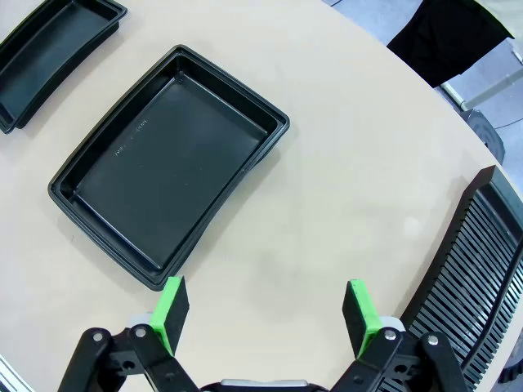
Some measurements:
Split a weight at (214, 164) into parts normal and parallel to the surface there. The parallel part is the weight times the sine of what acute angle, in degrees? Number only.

1

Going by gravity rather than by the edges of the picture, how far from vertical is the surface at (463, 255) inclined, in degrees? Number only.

89

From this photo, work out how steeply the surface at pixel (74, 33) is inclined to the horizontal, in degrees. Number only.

0

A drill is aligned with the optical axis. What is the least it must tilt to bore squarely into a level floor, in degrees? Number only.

13

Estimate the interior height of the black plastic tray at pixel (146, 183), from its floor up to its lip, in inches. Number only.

1.2

